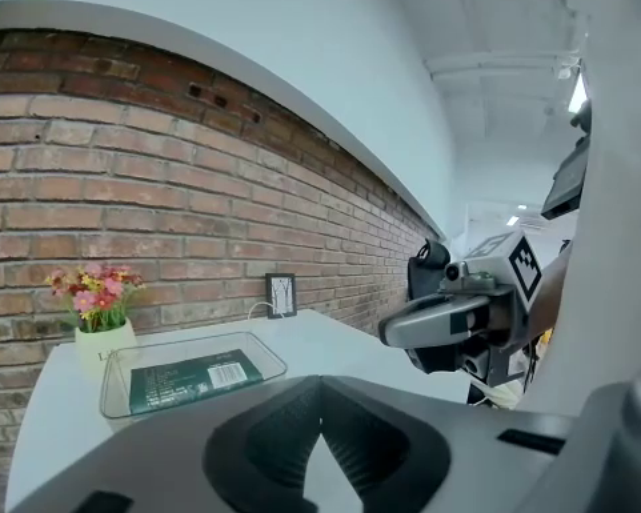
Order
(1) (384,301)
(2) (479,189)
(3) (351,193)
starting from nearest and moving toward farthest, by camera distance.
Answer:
(3) (351,193) → (1) (384,301) → (2) (479,189)

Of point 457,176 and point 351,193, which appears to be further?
point 457,176

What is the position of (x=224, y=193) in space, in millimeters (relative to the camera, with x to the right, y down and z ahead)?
(-261, -176, 518)

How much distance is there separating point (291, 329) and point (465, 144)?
3756mm

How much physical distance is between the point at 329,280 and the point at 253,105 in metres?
0.731

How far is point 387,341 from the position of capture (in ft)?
0.517

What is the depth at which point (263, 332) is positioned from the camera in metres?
0.517

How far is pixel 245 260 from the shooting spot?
0.590m

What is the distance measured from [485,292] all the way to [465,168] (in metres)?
3.543

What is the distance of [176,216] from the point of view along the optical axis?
16.96 inches

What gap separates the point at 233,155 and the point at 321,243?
46.8 centimetres

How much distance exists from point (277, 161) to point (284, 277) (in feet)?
1.274

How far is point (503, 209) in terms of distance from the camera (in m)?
2.739

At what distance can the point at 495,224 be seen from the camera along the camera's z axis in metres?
2.846

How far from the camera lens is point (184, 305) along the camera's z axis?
0.458 meters

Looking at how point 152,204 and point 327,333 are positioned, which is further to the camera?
point 327,333

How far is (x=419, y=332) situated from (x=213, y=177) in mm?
568

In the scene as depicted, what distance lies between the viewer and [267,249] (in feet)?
2.110

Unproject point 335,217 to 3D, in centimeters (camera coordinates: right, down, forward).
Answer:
(6.5, -17.3, 89.0)

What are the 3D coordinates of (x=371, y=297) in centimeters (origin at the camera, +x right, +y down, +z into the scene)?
(33.4, 26.9, 127.9)

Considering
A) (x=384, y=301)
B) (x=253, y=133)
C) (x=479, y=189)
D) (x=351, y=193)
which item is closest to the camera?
(x=253, y=133)

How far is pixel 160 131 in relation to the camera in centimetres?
36.8
